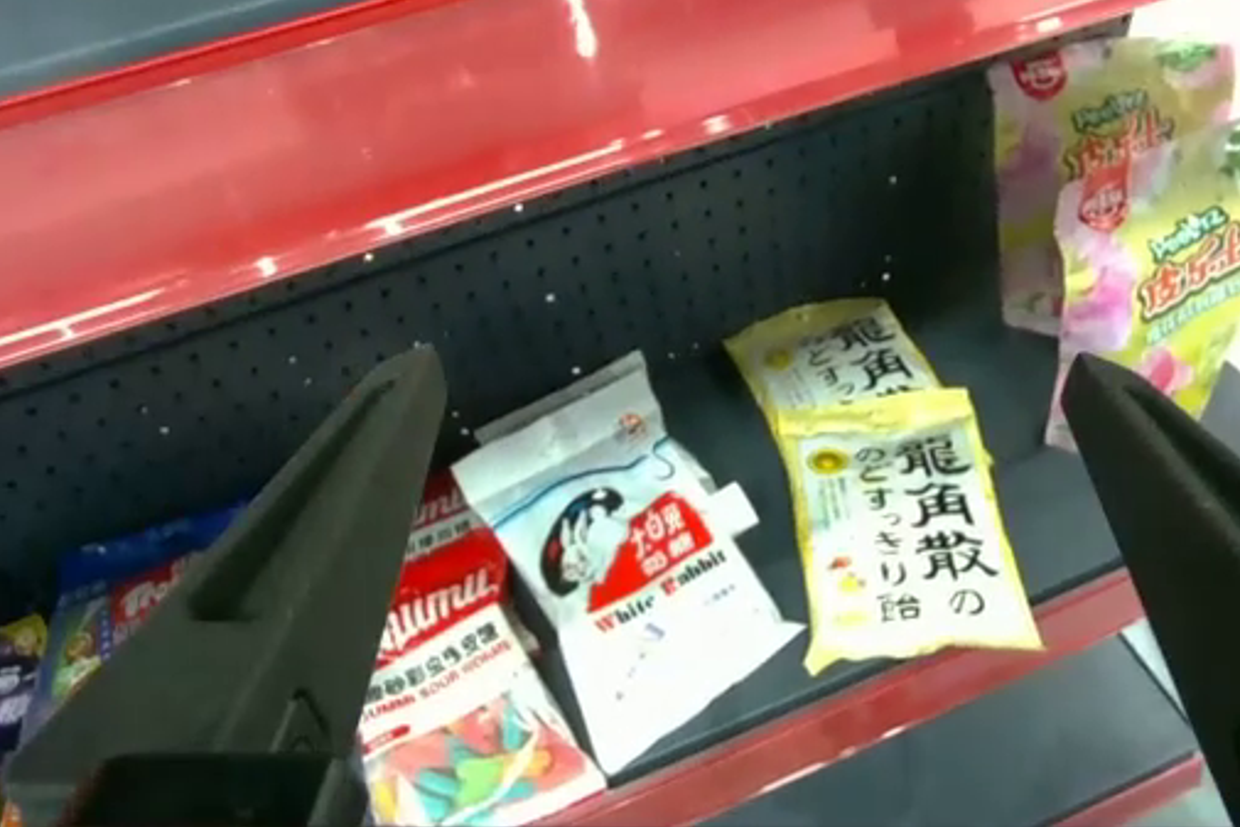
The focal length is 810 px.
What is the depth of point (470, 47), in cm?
14.3
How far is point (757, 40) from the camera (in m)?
0.15
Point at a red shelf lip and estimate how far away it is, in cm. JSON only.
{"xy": [155, 187], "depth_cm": 13.7}
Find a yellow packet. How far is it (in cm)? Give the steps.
Location: (904, 546)
Edges: (799, 541), (1001, 517)
Span in pixels = sqrt((1001 - 799)^2 + (541 - 517)^2) = 203 px
Physical span ≈ 12.3 cm
Distance = focal length * physical span / span in pixels = 810 * 12.3 / 203 = 49.1 cm
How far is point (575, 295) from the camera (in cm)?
56.9
